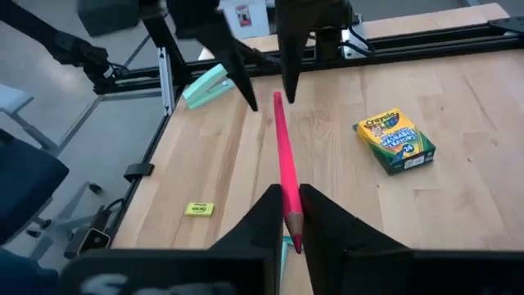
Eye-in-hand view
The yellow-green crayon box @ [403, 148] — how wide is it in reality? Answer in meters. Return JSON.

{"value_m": 0.102}

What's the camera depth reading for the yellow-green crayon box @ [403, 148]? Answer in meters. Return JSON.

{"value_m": 0.388}

